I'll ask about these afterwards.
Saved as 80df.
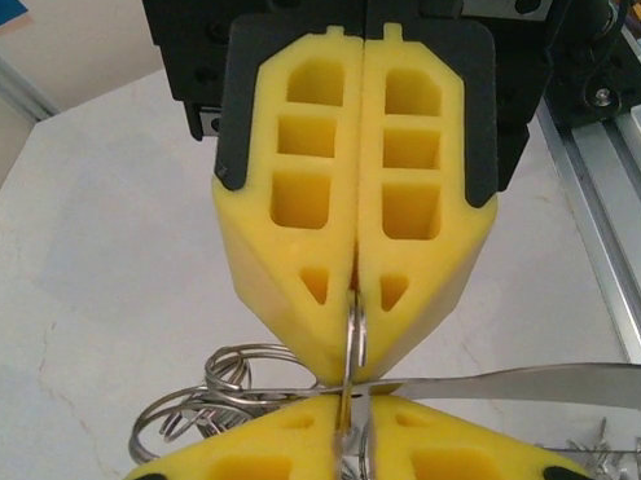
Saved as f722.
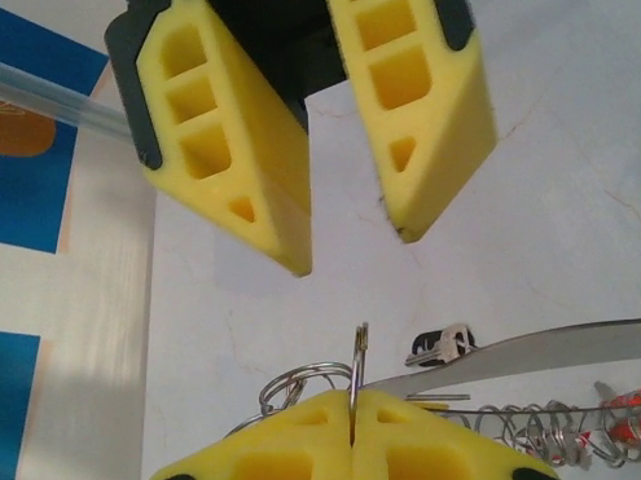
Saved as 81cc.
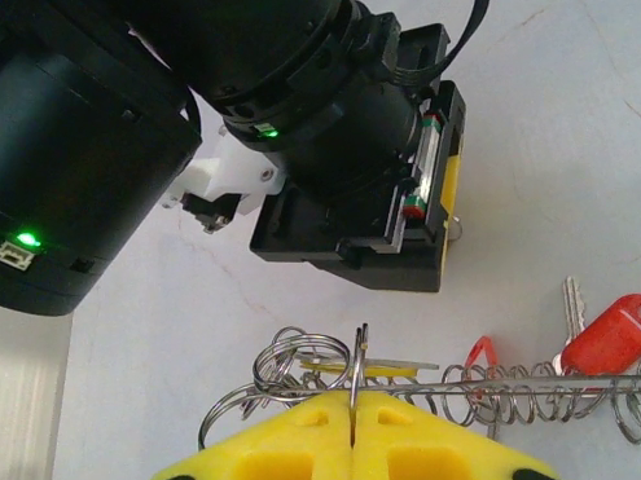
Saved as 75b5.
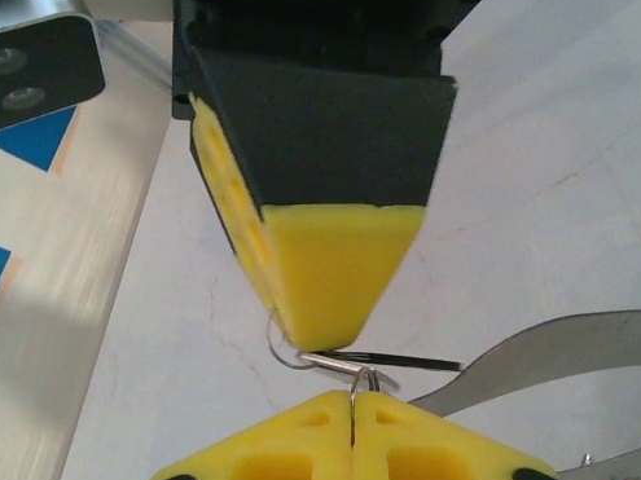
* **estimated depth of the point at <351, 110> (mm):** 106
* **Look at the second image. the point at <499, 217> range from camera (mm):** 311
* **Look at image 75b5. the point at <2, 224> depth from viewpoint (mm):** 654
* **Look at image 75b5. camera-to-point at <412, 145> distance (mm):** 109
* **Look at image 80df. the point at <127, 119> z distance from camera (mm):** 692
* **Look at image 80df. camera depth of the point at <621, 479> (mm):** 240
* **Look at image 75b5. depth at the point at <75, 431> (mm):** 609
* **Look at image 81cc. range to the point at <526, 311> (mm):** 241
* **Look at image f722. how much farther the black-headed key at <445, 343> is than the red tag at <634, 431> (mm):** 102
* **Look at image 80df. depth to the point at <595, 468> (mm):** 246
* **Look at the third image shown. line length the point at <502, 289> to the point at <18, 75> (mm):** 220
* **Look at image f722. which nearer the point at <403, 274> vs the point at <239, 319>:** point at <403, 274>
